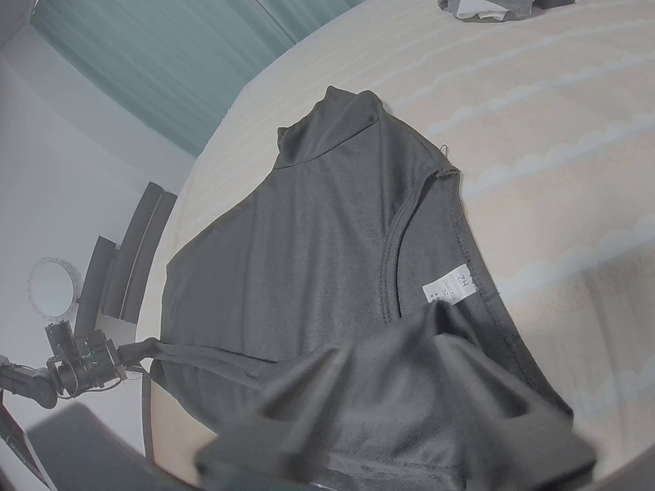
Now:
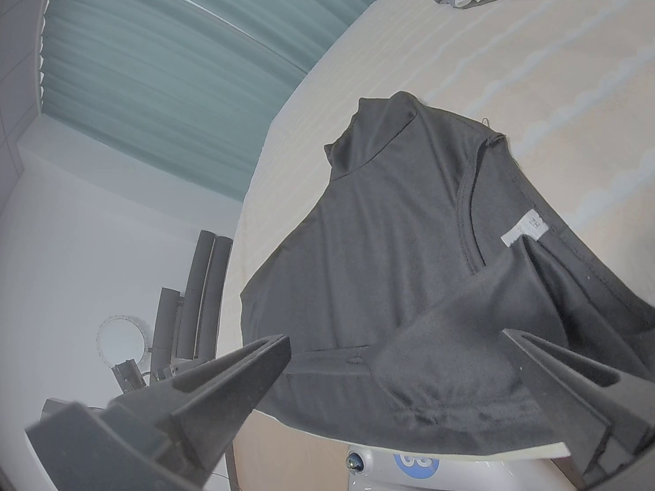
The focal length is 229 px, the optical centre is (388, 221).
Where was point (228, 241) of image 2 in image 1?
[173, 200]
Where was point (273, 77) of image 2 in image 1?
[260, 40]
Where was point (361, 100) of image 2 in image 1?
[330, 88]
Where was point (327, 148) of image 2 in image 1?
[280, 131]
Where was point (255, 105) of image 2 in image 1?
[235, 64]
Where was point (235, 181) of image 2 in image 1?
[198, 138]
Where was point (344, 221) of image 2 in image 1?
[274, 218]
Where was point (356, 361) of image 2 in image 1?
[256, 372]
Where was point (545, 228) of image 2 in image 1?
[473, 289]
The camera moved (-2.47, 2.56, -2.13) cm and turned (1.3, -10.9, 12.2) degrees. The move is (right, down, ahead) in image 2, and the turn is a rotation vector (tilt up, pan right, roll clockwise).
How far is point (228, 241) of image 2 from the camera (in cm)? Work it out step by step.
Match in image 1: (173, 200)
Lens distortion: too large to triangulate
Estimated depth: about 204.8 cm
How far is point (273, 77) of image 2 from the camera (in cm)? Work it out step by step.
Match in image 1: (260, 40)
Lens distortion: too large to triangulate
Estimated depth: about 133.3 cm
